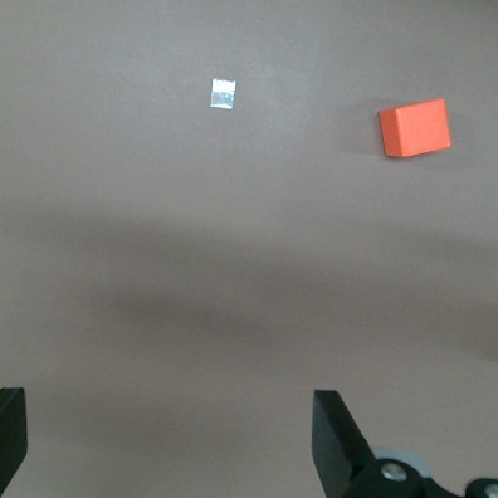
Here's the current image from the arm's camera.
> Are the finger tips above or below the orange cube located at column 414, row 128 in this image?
below
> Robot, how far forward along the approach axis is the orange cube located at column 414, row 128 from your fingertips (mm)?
approximately 327 mm
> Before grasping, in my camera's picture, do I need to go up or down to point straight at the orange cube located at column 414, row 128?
up
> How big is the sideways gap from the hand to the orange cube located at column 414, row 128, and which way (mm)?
220 mm right
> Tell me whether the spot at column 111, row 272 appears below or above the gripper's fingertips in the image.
above
